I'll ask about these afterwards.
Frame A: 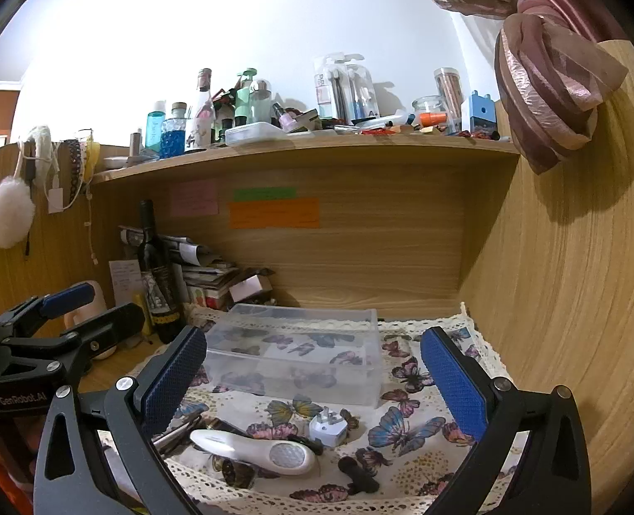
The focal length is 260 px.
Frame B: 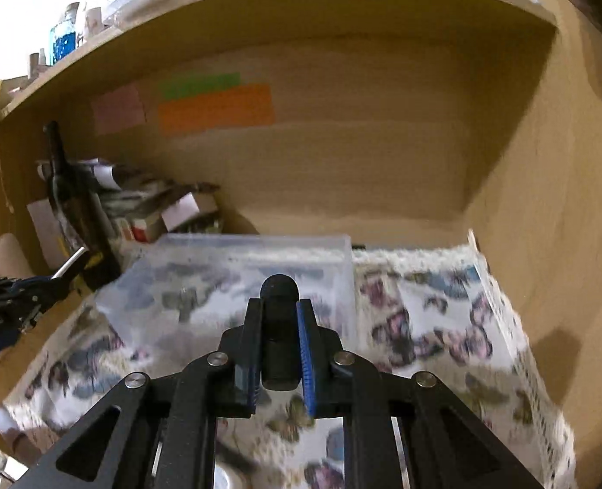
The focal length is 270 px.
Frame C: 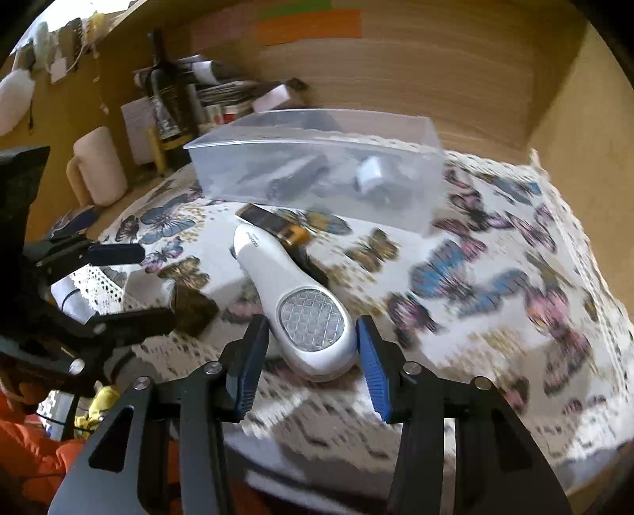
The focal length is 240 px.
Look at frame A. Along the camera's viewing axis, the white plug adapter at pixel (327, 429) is 236 mm out.
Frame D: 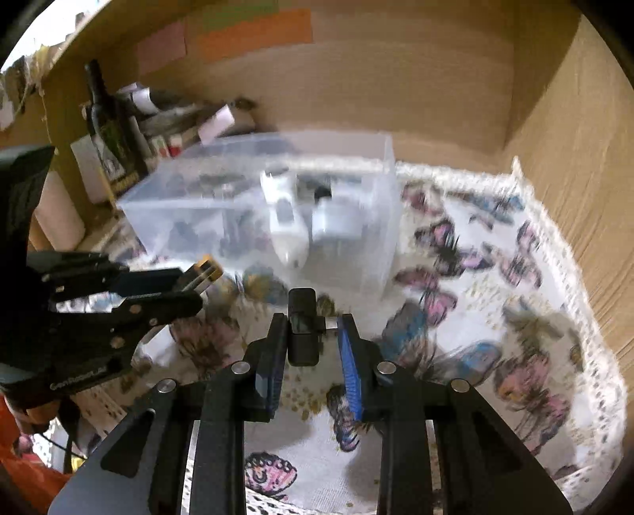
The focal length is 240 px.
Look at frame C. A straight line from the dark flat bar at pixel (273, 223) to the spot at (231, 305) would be 82 mm long.
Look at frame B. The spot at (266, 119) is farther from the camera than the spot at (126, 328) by 144 mm.
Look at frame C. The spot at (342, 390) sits 112 mm from the camera.
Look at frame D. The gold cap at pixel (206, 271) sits 155 mm from the camera.
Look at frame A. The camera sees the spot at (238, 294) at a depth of 518 mm.
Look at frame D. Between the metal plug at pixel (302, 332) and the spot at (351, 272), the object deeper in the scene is the spot at (351, 272).
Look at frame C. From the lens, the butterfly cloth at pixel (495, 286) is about 130 mm away.
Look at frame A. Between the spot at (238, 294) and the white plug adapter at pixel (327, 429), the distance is 352 mm.
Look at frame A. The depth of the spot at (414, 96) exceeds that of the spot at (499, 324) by 134 mm.
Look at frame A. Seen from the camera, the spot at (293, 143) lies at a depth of 300 mm.
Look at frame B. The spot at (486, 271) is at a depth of 285 mm.
